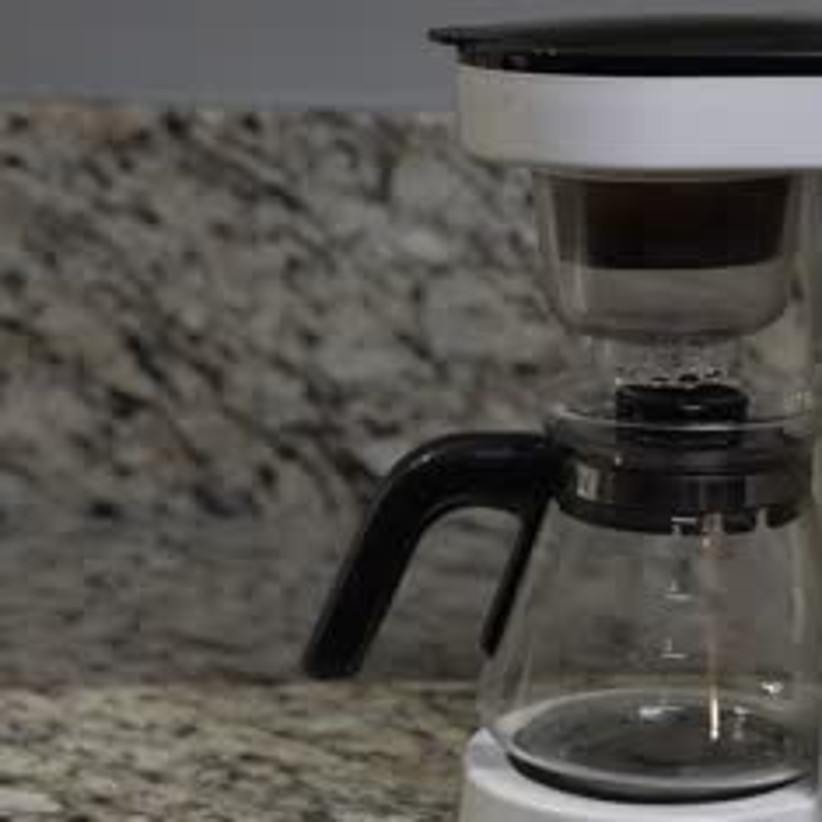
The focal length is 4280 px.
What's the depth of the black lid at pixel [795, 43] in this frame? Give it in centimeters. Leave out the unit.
124.3

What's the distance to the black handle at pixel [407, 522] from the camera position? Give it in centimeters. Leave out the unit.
136.1

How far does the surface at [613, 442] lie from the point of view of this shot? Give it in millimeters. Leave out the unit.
1319

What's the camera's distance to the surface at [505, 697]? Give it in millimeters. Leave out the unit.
1374

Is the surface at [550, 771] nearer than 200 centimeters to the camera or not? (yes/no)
yes

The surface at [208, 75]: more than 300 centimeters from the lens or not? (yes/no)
no

